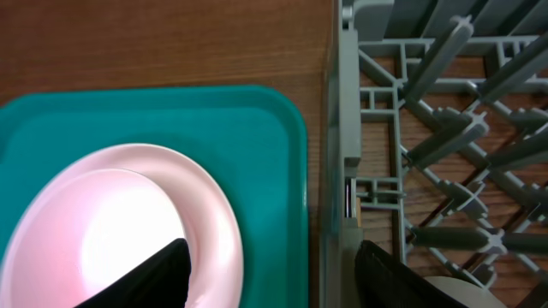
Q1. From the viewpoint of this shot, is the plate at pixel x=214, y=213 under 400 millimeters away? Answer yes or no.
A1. Yes.

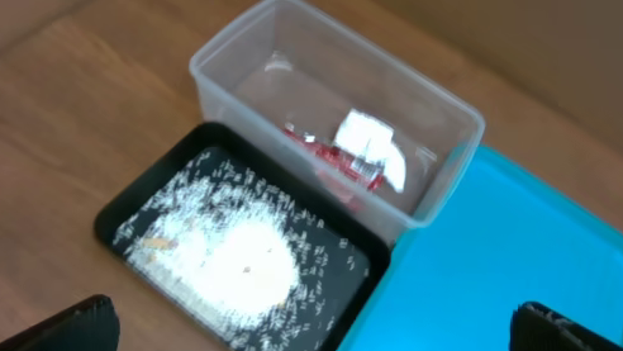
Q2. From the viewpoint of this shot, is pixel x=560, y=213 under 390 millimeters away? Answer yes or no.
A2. No.

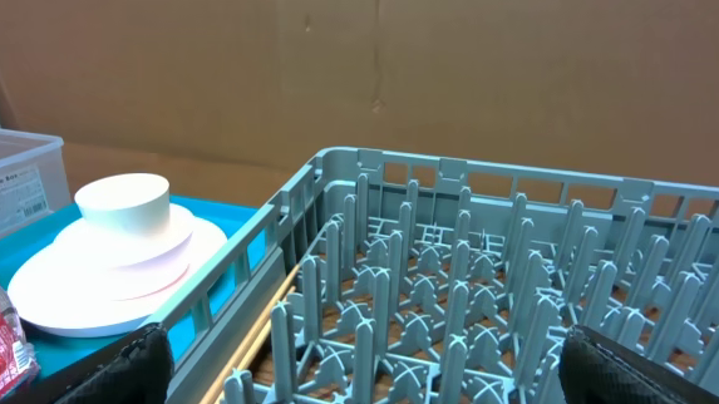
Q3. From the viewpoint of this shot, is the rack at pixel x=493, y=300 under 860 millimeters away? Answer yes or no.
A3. Yes.

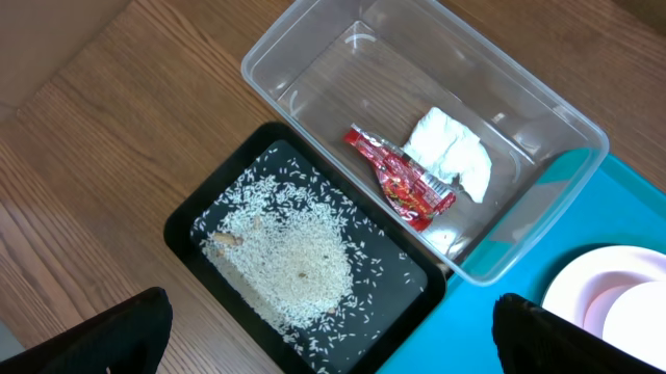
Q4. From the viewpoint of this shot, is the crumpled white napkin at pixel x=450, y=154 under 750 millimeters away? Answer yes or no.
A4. Yes.

